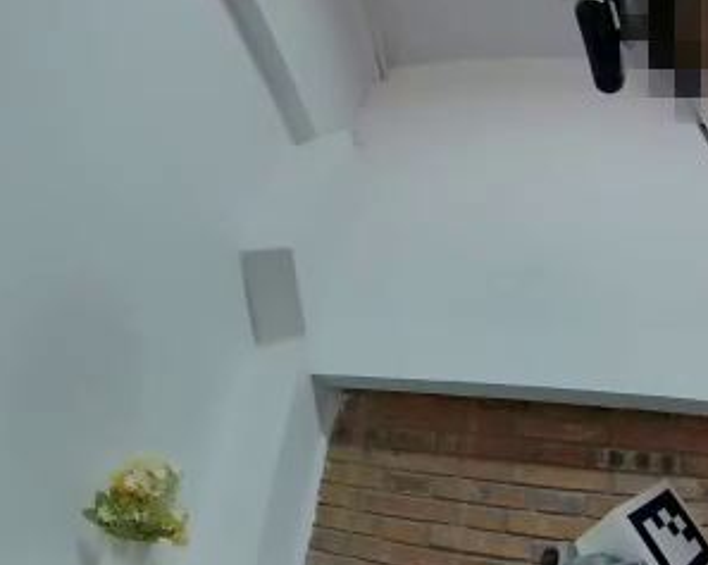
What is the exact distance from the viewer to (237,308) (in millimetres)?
843

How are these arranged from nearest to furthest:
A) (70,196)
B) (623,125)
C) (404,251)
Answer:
(70,196), (404,251), (623,125)

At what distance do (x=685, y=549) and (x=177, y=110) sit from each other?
937 millimetres

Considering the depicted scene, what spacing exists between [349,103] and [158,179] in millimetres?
949

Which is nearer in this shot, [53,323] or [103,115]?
[53,323]

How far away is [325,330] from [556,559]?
0.775 m

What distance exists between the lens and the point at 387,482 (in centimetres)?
75.5

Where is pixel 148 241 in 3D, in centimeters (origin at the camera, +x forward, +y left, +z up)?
(63.6, 36.8, 9.0)

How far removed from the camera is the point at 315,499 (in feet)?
2.529

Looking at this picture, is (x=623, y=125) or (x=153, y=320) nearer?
(x=153, y=320)

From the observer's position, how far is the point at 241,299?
2.826 feet

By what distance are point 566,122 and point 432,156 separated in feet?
1.644

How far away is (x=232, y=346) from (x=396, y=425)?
44.6 centimetres

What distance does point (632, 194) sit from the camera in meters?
0.929

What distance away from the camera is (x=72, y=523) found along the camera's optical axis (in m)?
0.388

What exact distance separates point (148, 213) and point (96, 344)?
0.839 feet

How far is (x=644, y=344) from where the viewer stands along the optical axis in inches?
25.81

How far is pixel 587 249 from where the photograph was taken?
0.849 metres

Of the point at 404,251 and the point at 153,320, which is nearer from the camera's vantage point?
the point at 153,320

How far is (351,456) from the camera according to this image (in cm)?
82.4

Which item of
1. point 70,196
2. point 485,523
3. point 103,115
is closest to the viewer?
point 70,196

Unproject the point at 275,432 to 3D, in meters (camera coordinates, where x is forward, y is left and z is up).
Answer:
(0.717, 0.174, -0.314)

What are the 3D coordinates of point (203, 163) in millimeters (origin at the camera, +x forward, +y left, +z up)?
(783, 316, 268)
